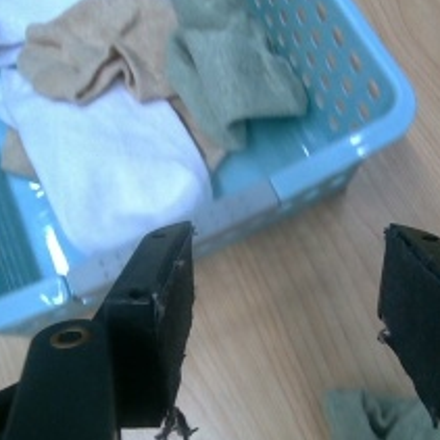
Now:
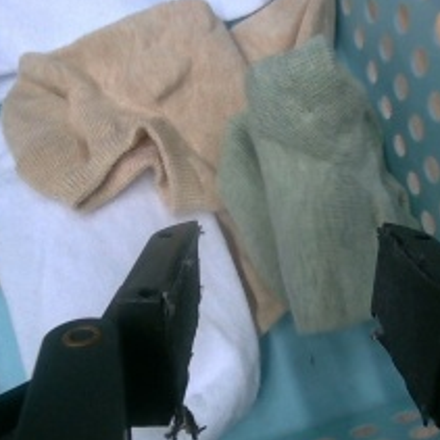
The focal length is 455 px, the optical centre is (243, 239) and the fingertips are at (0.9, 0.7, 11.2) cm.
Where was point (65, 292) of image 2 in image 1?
[74, 150]
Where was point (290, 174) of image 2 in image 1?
[206, 44]
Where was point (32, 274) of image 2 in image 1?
[50, 145]
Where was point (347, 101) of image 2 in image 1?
out of view
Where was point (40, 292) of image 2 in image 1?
[57, 155]
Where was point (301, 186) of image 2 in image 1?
[212, 47]
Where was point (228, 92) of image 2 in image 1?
[166, 24]
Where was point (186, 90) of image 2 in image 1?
[139, 27]
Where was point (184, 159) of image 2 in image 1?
[144, 67]
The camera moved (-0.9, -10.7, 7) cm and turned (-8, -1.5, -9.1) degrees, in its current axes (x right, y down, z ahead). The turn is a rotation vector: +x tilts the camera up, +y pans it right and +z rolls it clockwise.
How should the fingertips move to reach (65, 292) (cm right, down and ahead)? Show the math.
Same point in image 1: (74, 150)
Lens distortion: small
Without the rotation = (74, 150) rotated by (8, 1.5, 9.1) degrees = (102, 57)
Disparity in y = 57 - 292 = -235 px
Pixels from centre = 57 - 239 = -182 px
Depth = (focal length · move down - pixels from centre · move ahead) / disparity = (455 · (-10.7) - (-182) · 7) / (-235) = (-4868.5 - (-1274)) / (-235) = -3594.5 / (-235) = 15.3 cm
Right of the camera = (x - centre x) · depth / focal length = (65 - 243) · 15.3 / 455 = -6.0 cm
Down from the camera = (y - centre y) · depth / focal length = (292 - 239) · 15.3 / 455 = 1.8 cm
From the fingertips = (right, down, depth) - fingertips = (-6.0, 1.8, 15.3) - (0.9, 0.7, 11.2) = (-6.9, 1.1, 4.1) cm
Between the fingers? no
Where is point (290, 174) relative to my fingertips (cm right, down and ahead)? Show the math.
Same point in image 1: (206, 44)
Lens distortion: small
Without the rotation = (206, 44) rotated by (8, 1.5, 9.1) degrees = (255, -39)
Disparity in y = -39 - 174 = -213 px
Pixels from centre = -39 - 239 = -278 px
Depth = (focal length · move down - pixels from centre · move ahead) / disparity = (455 · (-10.7) - (-278) · 7) / (-213) = (-4868.5 - (-1946)) / (-213) = -2922.5 / (-213) = 13.7 cm
Right of the camera = (x - centre x) · depth / focal length = (290 - 243) · 13.7 / 455 = 1.4 cm
Down from the camera = (y - centre y) · depth / focal length = (174 - 239) · 13.7 / 455 = -2.0 cm
From the fingertips = (right, down, depth) - fingertips = (1.4, -2.0, 13.7) - (0.9, 0.7, 11.2) = (0.5, -2.7, 2.5) cm
Between the fingers? no
